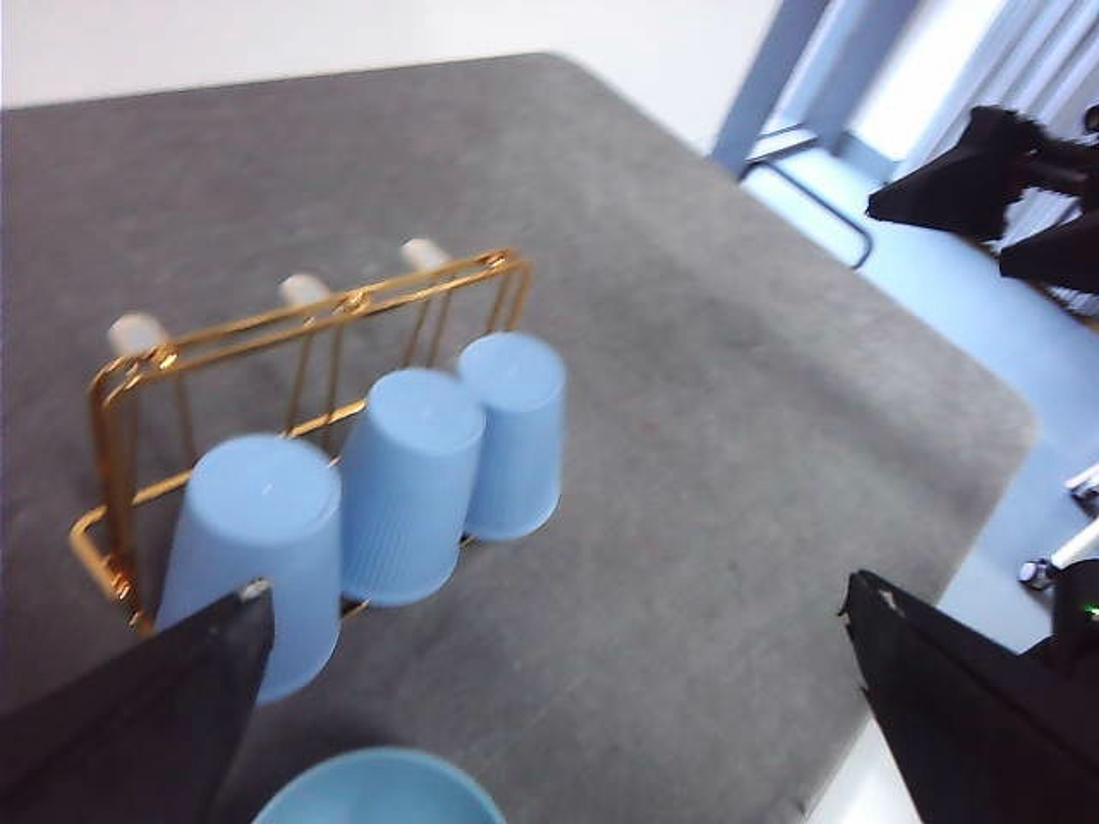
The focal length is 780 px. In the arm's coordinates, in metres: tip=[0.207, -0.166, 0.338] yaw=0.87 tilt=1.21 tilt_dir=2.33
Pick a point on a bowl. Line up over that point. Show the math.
Bowl: pixel (378, 790)
Spot straight below the gripper: below the picture
Gap right in the picture ≈ -0.010 m
Gap up in the picture ≈ 0.080 m
Picture right, in the arm's axes = (cos(yaw), sin(yaw)) = (cos(0.87), sin(0.87)) = (0.645, 0.764)
Picture up, in the arm's axes = (-sin(yaw), cos(yaw)) = (-0.764, 0.645)
Move = gap right × picture right + gap up × picture up = -0.010 × (0.645, 0.764) + 0.080 × (-0.764, 0.645) = (-0.068, 0.044) m
Goal = tip + move = (0.207, -0.166) + (-0.068, 0.044) = (0.139, -0.122) m
Length of the move = √((-0.068)² + 0.044²) = 0.081 m
Already lined up (within 0.02 m)? 0.081 ≥ 0.02, so no
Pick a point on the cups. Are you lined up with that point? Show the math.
Cups: pixel (411, 481)
Spot straight below the gripper: below the picture
Gap right in the picture ≈ -0.024 m
Gap up in the picture ≈ 0.176 m
Picture right, in the arm's axes = (cos(yaw), sin(yaw)) = (cos(0.87), sin(0.87)) = (0.645, 0.764)
Picture up, in the arm's axes = (-sin(yaw), cos(yaw)) = (-0.764, 0.645)
Move = gap right × picture right + gap up × picture up = -0.024 × (0.645, 0.764) + 0.176 × (-0.764, 0.645) = (-0.150, 0.095) m
Goal = tip + move = (0.207, -0.166) + (-0.150, 0.095) = (0.057, -0.071) m
Length of the move = √((-0.150)² + 0.095²) = 0.178 m
Lined up (within 0.02 m)? 0.178 ≥ 0.02, so no
